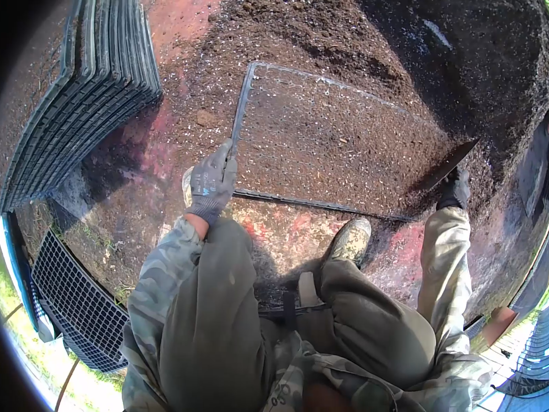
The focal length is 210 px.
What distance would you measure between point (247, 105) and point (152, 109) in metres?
0.237

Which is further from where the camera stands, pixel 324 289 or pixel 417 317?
pixel 324 289

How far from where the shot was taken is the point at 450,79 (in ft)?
1.091

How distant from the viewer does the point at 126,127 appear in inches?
15.69

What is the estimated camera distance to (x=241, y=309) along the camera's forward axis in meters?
0.198

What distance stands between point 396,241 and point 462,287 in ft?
1.197

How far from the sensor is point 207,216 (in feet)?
1.236

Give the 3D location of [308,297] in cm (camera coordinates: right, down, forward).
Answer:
(7.3, 21.2, 45.4)

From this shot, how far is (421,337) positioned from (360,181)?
34.8cm

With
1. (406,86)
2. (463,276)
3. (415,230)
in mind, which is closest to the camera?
(463,276)

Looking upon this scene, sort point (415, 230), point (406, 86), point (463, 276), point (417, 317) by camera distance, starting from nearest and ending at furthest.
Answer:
point (417, 317)
point (463, 276)
point (406, 86)
point (415, 230)

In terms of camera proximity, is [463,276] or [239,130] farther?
[239,130]

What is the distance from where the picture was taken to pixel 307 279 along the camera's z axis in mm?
489

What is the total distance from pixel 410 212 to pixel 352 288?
29.7 cm

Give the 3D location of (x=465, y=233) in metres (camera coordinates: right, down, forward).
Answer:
(0.384, 0.058, 0.294)

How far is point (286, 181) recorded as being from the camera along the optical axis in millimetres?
432

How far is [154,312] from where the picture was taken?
22.1 centimetres

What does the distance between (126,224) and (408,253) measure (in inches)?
34.29

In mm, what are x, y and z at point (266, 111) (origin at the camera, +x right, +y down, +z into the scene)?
(-20, -182, 382)

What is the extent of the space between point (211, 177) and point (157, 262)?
174 millimetres

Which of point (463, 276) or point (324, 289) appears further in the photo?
point (324, 289)

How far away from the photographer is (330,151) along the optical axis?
413mm

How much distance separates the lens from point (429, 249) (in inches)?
12.93
